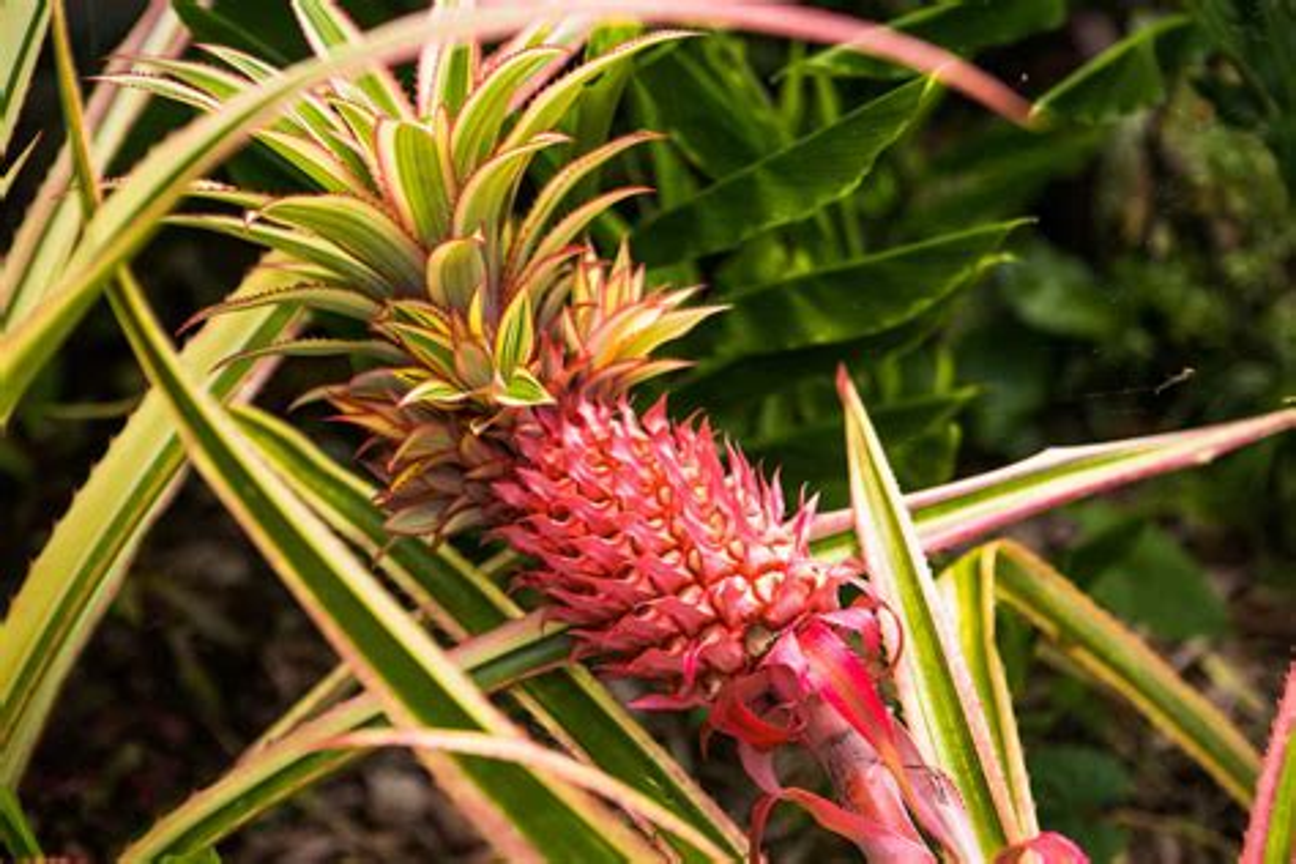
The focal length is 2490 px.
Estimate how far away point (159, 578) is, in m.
1.22
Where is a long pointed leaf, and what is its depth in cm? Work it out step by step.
Pixel: (780, 184)
Edge pixels: (641, 258), (930, 88)
Apparent size = √((930 − 641)² + (258 − 88)²) = 335 px
Real size ≈ 13.0 cm
Depth = focal length × real size / apparent size = 2490 × 13.0 / 335 = 96.6 cm
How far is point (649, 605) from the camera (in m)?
0.79
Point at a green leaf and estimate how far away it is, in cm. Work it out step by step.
Pixel: (857, 293)
Edge pixels: (714, 340), (1021, 222)
Apparent size = √((1021 − 714)² + (340 − 222)²) = 329 px
Real size ≈ 13.0 cm
Depth = focal length × real size / apparent size = 2490 × 13.0 / 329 = 98.4 cm
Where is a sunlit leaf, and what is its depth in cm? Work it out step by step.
Pixel: (1122, 665)
Edge pixels: (985, 548), (1253, 780)
Apparent size = √((1253 − 985)² + (780 − 548)²) = 354 px
Real size ≈ 12.9 cm
Depth = focal length × real size / apparent size = 2490 × 12.9 / 354 = 90.7 cm
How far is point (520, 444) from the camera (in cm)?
82.0
